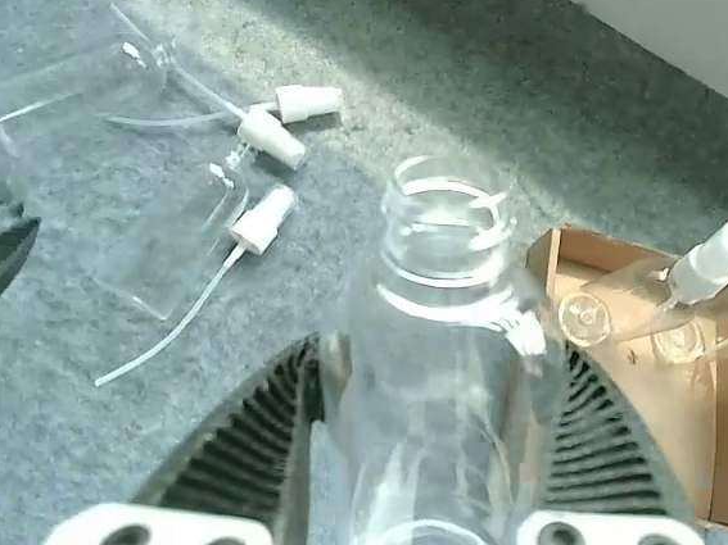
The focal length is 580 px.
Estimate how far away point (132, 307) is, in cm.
31.9
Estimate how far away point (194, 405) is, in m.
0.312
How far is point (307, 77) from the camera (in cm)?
39.5
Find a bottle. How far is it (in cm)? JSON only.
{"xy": [446, 368], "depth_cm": 10.6}
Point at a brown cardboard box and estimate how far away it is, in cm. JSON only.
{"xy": [708, 413], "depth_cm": 38.5}
